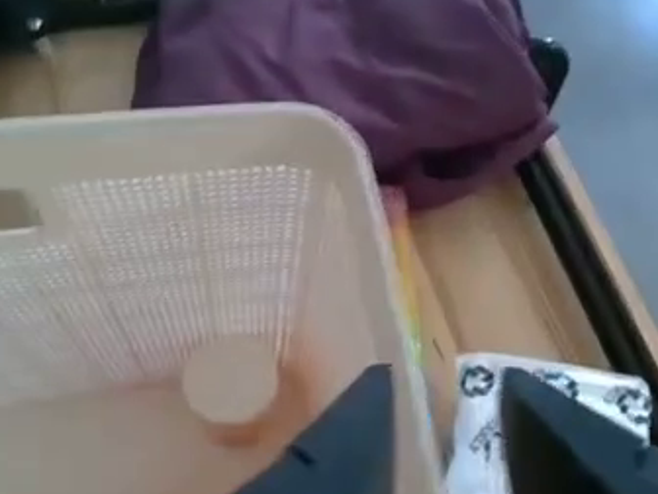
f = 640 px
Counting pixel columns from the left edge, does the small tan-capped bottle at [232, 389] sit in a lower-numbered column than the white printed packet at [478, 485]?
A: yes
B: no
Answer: A
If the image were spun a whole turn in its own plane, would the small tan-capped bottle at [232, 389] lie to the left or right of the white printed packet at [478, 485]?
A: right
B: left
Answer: B
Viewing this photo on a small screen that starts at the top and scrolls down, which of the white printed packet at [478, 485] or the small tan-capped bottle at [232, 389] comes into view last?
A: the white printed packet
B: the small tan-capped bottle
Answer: A
